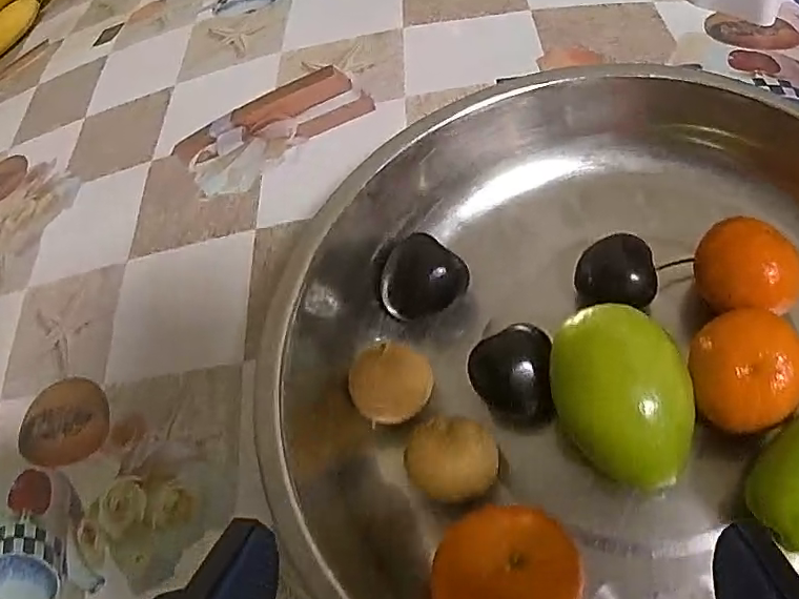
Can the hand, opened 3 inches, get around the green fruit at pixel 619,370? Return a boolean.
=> true
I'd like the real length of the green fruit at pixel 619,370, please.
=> 2.1 inches
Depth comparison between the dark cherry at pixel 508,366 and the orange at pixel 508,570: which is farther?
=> the dark cherry
